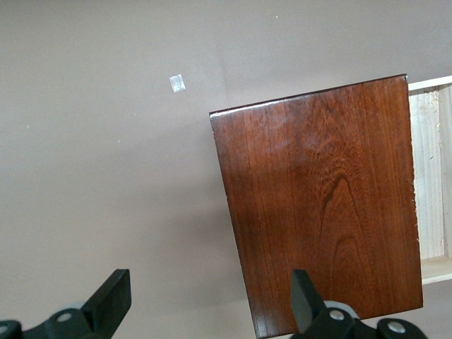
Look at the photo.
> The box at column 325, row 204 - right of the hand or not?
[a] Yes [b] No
[a]
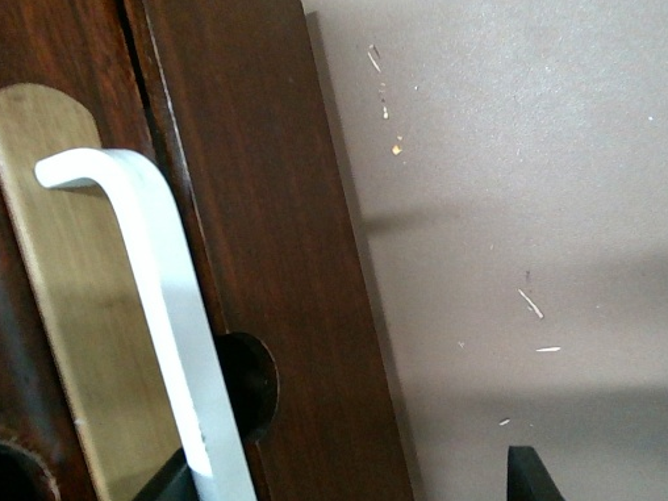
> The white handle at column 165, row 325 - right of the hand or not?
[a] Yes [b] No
[b]
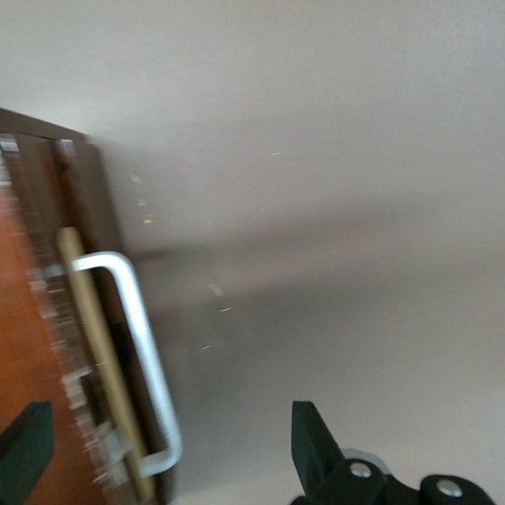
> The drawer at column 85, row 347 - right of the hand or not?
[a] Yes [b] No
[b]
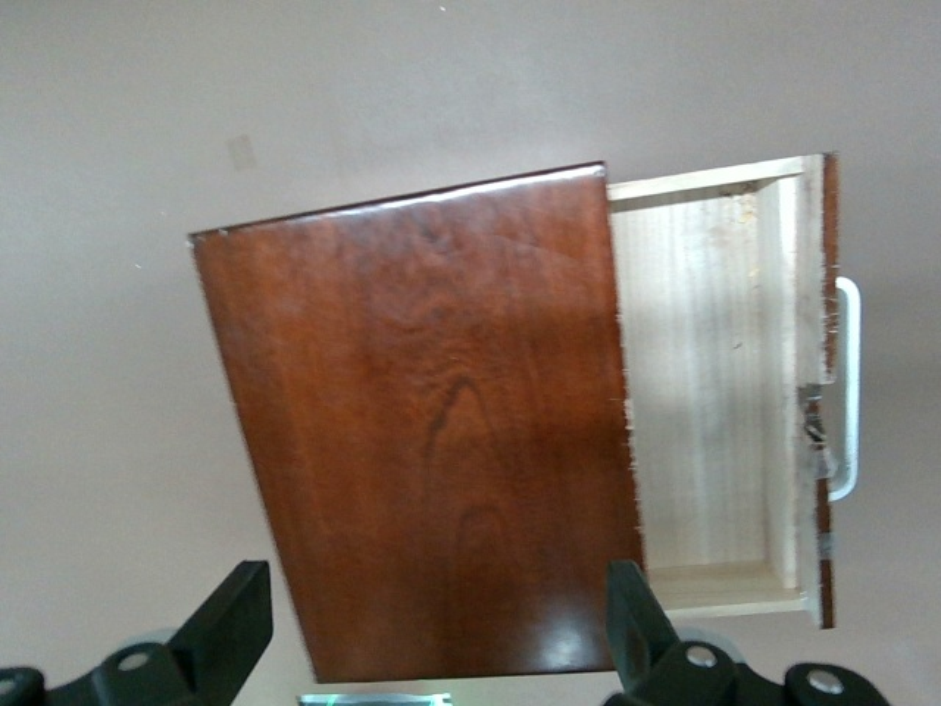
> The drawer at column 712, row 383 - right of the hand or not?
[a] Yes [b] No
[a]
